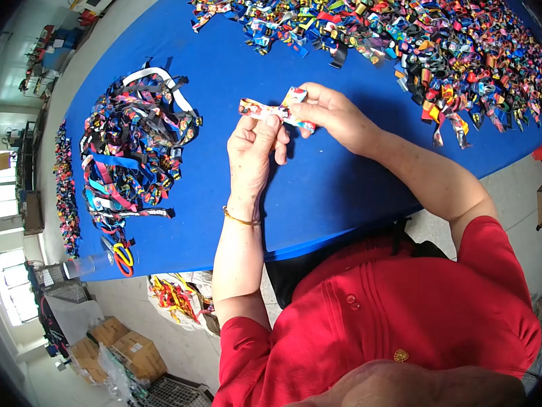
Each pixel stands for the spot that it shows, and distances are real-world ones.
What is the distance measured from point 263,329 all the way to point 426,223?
3.403 feet

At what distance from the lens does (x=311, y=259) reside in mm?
446

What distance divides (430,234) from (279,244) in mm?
997

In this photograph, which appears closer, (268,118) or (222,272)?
(268,118)

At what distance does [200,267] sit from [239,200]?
0.772 feet

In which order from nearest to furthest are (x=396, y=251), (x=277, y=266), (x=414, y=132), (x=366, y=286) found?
(x=366, y=286) → (x=414, y=132) → (x=396, y=251) → (x=277, y=266)

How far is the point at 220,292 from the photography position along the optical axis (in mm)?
348

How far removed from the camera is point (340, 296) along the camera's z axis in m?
0.255

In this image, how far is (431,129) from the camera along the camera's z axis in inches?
10.48

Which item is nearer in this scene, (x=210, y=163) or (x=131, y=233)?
(x=210, y=163)

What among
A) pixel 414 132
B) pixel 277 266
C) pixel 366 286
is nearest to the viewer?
pixel 366 286

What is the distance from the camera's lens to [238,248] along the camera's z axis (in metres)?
0.335

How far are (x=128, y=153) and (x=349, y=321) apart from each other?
53.5cm

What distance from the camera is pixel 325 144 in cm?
32.9

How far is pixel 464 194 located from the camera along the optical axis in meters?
0.210

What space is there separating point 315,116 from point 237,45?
0.297 m

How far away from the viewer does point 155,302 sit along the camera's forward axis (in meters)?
1.178

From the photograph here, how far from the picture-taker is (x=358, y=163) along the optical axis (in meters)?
0.305

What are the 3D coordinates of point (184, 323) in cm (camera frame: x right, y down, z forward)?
(-61.6, 85.2, 120.6)

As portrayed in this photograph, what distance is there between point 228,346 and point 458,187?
1.371 ft

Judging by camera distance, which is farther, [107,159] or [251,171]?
[107,159]

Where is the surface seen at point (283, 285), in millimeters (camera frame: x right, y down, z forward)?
(30, 199, 478)

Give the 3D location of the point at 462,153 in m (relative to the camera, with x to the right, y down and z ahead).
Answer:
(0.348, -0.088, 0.248)
